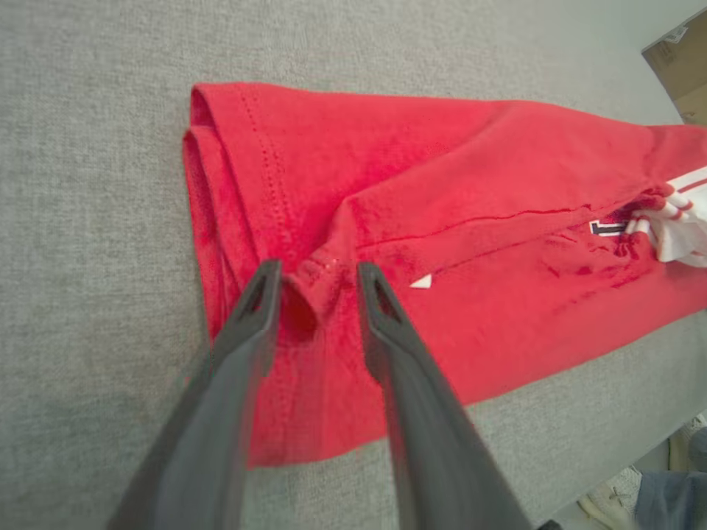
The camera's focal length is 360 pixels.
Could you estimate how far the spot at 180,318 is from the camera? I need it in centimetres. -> 10.5 centimetres
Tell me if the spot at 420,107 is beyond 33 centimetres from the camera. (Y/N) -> N
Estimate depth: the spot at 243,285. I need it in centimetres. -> 11.3 centimetres
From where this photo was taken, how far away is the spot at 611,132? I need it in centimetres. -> 26.9 centimetres
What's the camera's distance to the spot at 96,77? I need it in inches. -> 4.1 inches
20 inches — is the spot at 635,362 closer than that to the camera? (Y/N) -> Y
